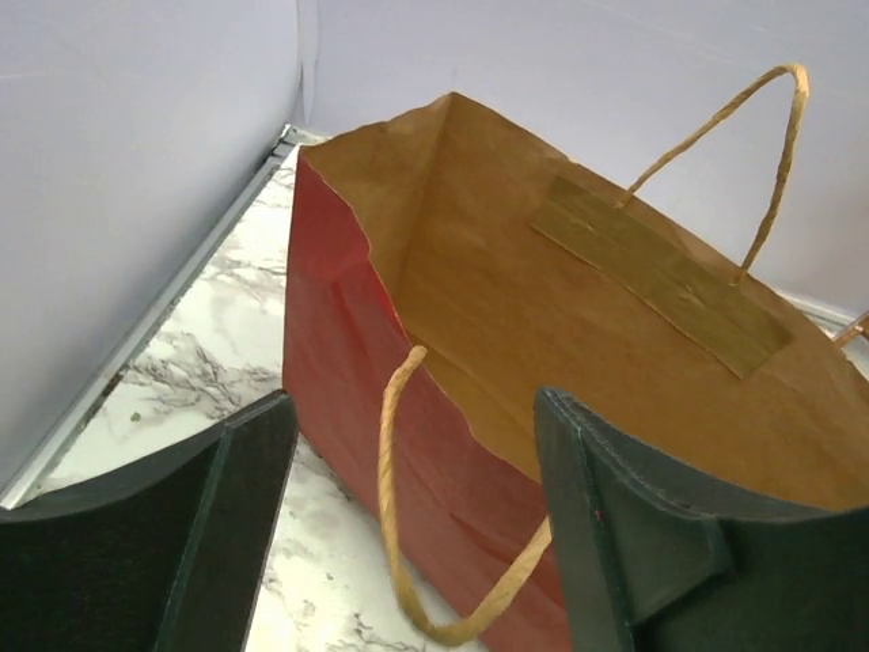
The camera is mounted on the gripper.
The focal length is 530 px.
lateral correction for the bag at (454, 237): right
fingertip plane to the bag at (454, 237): 208 mm
